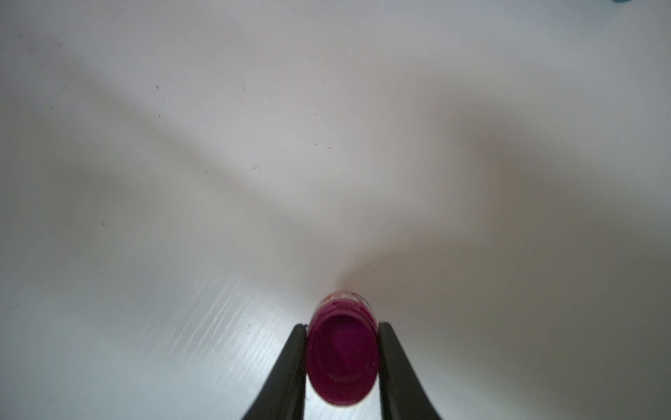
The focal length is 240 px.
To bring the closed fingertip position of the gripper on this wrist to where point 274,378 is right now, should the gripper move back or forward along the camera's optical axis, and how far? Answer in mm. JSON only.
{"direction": "back", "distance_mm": 26}

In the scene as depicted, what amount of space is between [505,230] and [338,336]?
0.400 ft

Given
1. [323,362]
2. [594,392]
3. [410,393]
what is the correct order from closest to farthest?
[410,393] < [323,362] < [594,392]

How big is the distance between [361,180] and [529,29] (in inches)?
6.18

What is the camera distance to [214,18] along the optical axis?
0.16m

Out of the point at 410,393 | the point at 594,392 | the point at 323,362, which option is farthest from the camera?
the point at 594,392

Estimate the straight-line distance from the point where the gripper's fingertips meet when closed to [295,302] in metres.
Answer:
0.05

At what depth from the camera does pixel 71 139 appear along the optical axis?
0.15m

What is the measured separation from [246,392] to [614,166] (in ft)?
0.87

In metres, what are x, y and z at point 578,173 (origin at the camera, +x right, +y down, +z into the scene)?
(0.156, -0.020, 0.152)

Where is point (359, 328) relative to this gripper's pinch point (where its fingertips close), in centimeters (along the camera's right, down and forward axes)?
(0.8, -0.6, -0.2)

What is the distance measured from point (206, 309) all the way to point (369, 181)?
0.398 feet

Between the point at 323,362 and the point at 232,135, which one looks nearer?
the point at 323,362

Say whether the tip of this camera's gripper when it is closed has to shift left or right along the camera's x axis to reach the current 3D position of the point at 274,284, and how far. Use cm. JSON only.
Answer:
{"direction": "left", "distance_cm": 3.9}

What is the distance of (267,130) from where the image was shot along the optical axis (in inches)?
5.96

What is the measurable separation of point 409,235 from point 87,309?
19.4 centimetres

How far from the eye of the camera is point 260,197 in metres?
0.15

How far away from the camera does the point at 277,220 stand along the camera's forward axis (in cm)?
14.5

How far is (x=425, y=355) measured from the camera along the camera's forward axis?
0.14 metres

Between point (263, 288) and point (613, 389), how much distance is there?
21.2 centimetres

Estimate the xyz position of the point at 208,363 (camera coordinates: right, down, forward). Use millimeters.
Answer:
(-75, 84, 135)

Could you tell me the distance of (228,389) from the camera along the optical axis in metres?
0.13

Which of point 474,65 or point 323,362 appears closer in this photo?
point 323,362

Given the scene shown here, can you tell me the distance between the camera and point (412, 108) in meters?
0.16

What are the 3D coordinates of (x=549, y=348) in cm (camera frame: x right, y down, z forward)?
(12.5, 7.9, 13.9)

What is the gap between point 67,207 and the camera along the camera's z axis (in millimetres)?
143

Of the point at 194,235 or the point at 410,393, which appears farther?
the point at 194,235
